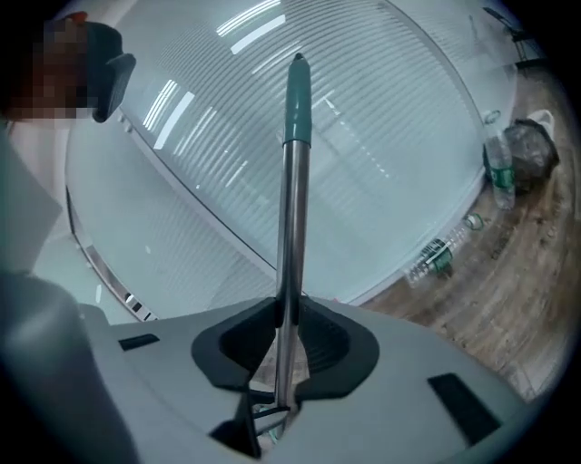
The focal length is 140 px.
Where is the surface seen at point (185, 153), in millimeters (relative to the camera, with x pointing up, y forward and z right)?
(216, 302, -292)

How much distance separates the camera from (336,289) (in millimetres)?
466

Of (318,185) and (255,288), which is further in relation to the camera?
(255,288)

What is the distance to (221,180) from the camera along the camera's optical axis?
1.095ft

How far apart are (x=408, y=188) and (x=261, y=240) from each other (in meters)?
0.466

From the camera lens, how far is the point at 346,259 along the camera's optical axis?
418 mm

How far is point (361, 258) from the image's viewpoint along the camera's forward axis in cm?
41.5

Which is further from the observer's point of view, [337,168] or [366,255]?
[366,255]

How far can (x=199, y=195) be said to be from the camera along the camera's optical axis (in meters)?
0.349

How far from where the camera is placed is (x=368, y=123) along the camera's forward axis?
0.270 metres

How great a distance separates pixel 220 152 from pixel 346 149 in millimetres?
321

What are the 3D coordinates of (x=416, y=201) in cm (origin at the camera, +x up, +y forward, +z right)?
(9.0, 33.5, 39.7)

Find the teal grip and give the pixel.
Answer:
(298, 100)

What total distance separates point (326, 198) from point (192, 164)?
0.381 metres

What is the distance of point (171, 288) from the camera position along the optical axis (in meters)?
0.522

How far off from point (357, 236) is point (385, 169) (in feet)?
0.680

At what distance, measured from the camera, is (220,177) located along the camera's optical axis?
330 millimetres

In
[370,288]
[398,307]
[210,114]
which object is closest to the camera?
[210,114]
